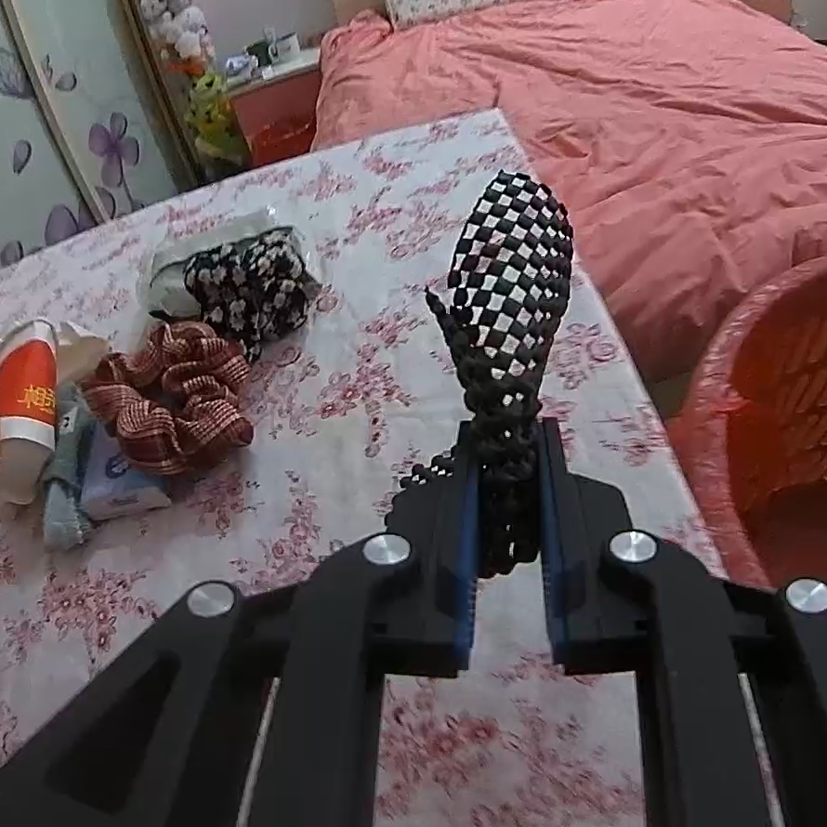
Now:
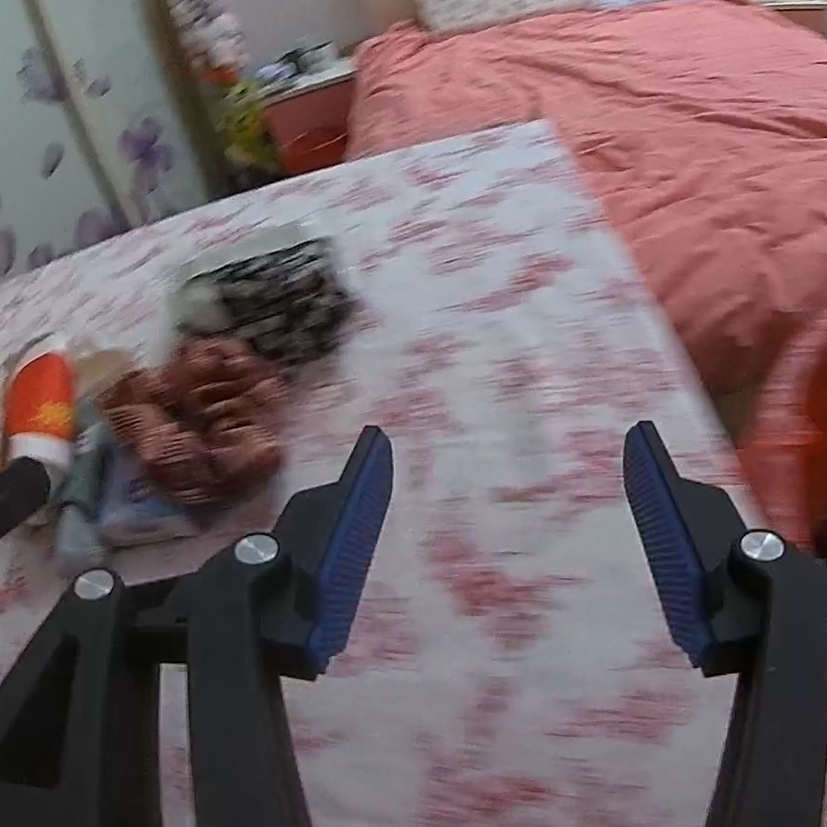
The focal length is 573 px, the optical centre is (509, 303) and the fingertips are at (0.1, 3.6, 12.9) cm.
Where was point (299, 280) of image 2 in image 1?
[264, 265]
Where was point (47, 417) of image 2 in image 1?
[31, 401]
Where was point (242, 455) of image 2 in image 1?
[211, 428]
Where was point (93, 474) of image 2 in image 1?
[75, 452]
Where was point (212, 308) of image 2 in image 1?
[183, 295]
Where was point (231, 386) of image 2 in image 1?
[201, 365]
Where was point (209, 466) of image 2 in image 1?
[180, 439]
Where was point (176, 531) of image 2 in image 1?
[150, 503]
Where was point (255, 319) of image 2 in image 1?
[223, 303]
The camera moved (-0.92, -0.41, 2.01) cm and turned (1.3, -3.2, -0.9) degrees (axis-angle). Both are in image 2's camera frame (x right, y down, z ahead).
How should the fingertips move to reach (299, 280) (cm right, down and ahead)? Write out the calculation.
Match in image 1: (264, 265)
Lens distortion: too large to triangulate
Estimated depth ≈ 26.6 cm
Right of the camera ≈ -10.2 cm
Down from the camera ≈ -1.1 cm
Offset = (right, down, depth) - fingertips = (-10.2, -1.1, 26.6) - (0.1, 3.6, 12.9) = (-10.3, -4.7, 13.7) cm
Between the fingers? no
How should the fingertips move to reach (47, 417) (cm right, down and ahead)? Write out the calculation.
Match in image 1: (31, 401)
Lens distortion: too large to triangulate
Estimated depth ≈ 20.4 cm
Right of the camera ≈ -22.2 cm
Down from the camera ≈ 5.5 cm
Offset = (right, down, depth) - fingertips = (-22.2, 5.5, 20.4) - (0.1, 3.6, 12.9) = (-22.3, 1.9, 7.5) cm
Between the fingers? no
